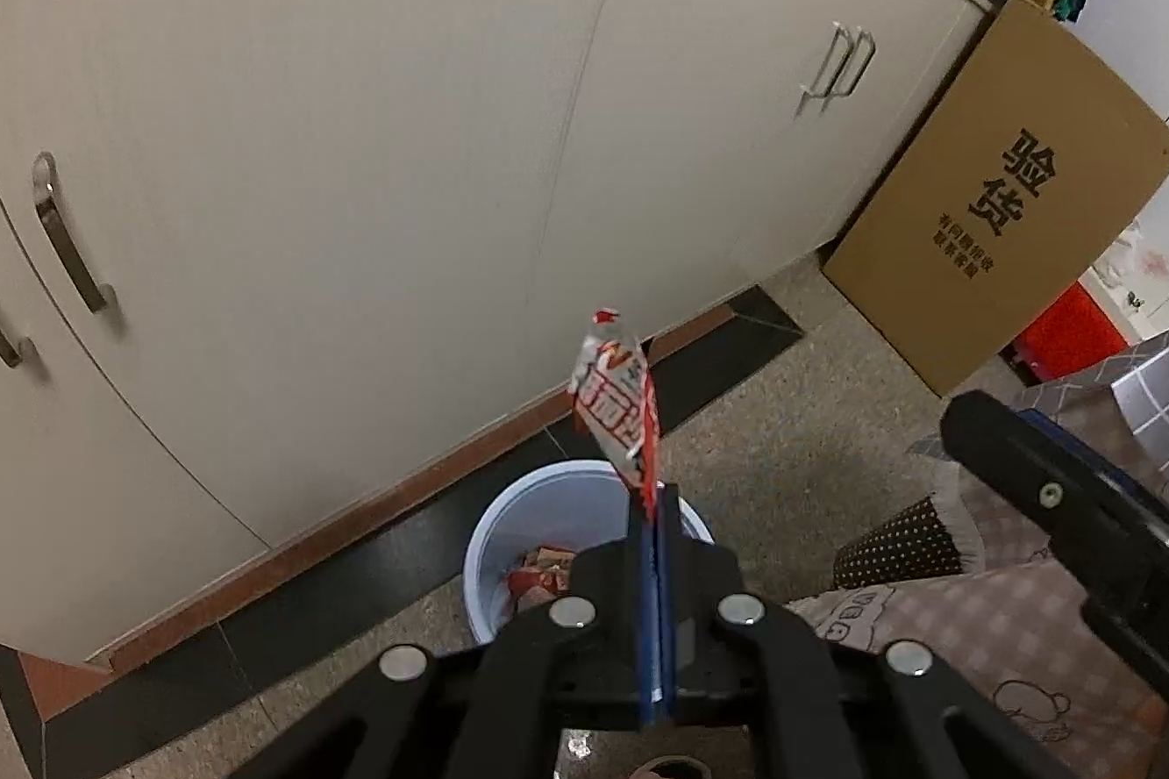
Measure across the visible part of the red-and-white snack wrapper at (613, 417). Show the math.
Actual span ≈ 1.8 cm
Endpoints: (584, 425), (655, 407)
Span in pixels = √((655 - 584)² + (425 - 407)²) = 73 px
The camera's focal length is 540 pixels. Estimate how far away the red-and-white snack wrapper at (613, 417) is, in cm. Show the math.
Distance = focal length × actual span / span in pixels = 540 × 1.8 / 73 = 13.3 cm
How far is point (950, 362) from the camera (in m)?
1.102
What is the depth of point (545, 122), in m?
0.356
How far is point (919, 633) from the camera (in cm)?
27.1
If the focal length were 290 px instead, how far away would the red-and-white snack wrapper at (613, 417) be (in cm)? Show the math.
Distance = focal length × actual span / span in pixels = 290 × 1.8 / 73 = 7.2 cm
